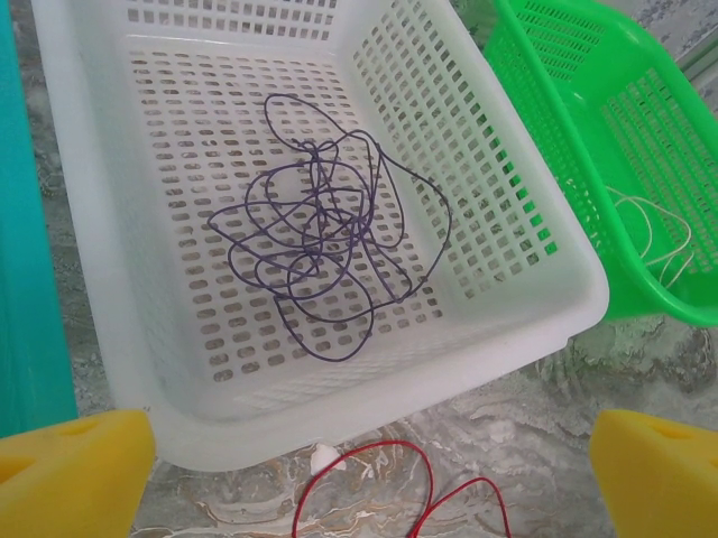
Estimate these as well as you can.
Q1. Estimate the straight-line distance from the gripper tips to the white basket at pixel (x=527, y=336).
A1. Roughly 14.8 cm.

